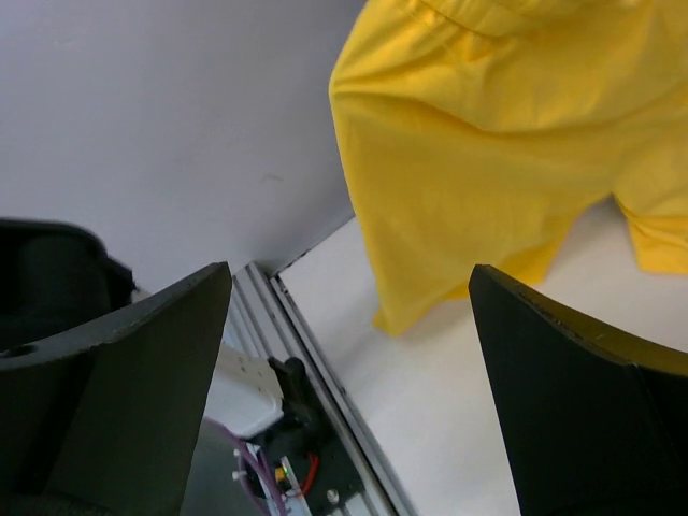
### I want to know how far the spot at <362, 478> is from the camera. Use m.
0.464 meters

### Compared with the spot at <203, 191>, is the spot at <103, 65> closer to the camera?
yes

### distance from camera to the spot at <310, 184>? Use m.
0.663 meters

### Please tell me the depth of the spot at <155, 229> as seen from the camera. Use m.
0.573 meters

